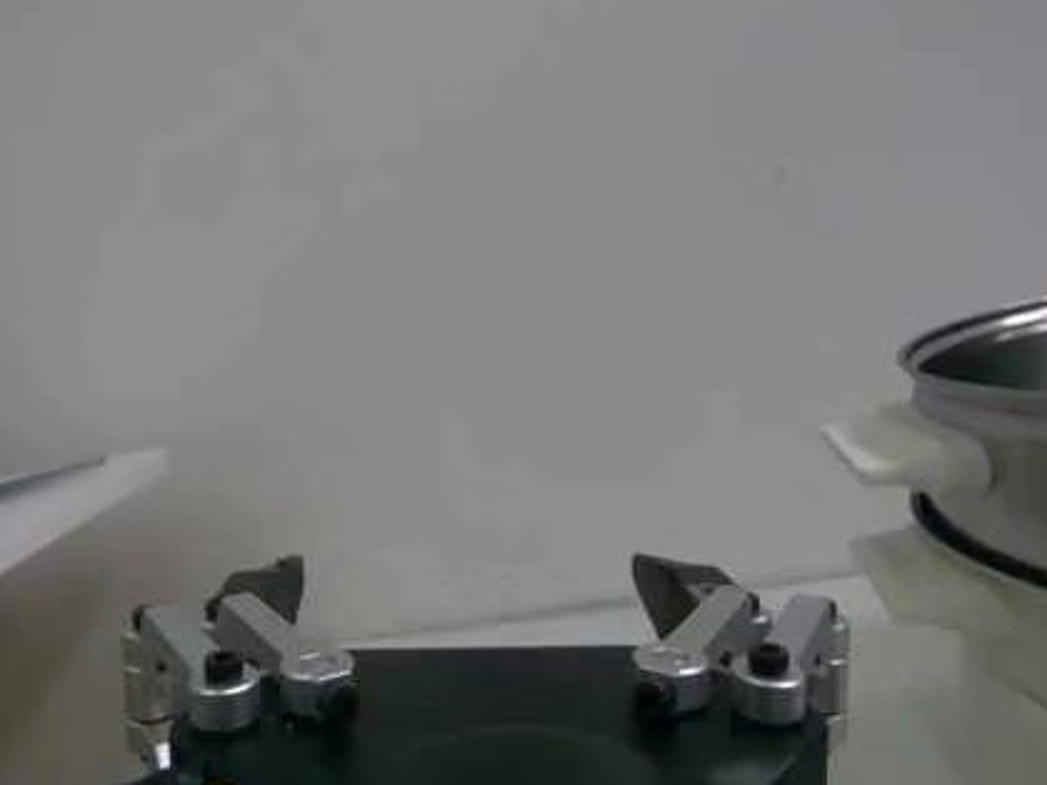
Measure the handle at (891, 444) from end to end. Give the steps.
True size ≈ 7.1 cm
Edge pixels: (824, 434), (987, 459)
Size in the image = √((987 − 824)² + (459 − 434)²) = 165 px
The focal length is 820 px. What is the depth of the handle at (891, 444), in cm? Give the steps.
Distance from the camera = focal length × true size / size in the image = 820 × 7.1 / 165 = 35.3 cm
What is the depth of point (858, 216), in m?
0.614
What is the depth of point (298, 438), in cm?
71.1
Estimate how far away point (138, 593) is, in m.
0.757
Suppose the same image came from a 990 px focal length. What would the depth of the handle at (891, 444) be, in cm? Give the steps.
Distance from the camera = focal length × true size / size in the image = 990 × 7.1 / 165 = 42.6 cm
